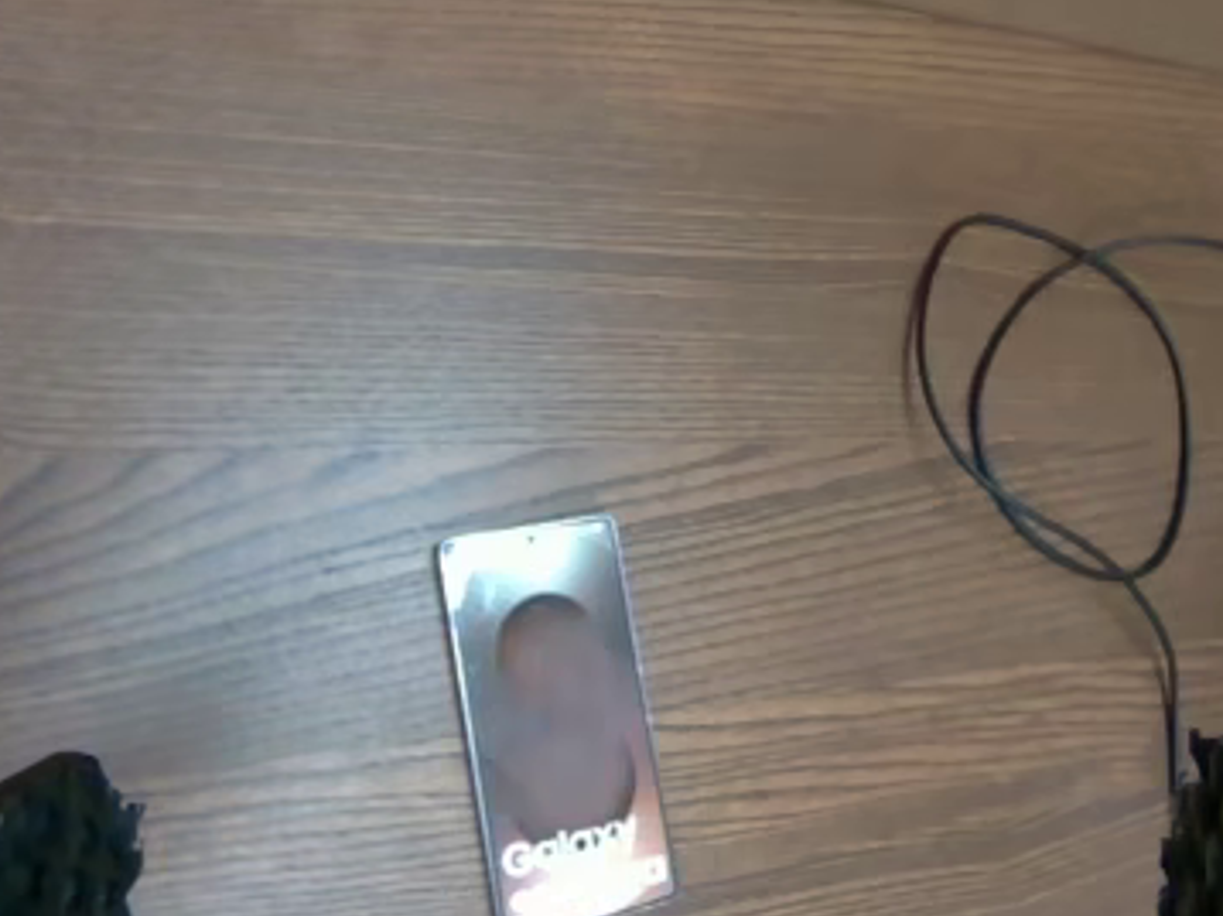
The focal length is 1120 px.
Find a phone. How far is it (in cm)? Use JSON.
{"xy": [548, 668], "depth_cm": 46.0}
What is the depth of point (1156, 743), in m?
0.61
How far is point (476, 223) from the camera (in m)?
0.50
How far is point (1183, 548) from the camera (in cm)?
65.0
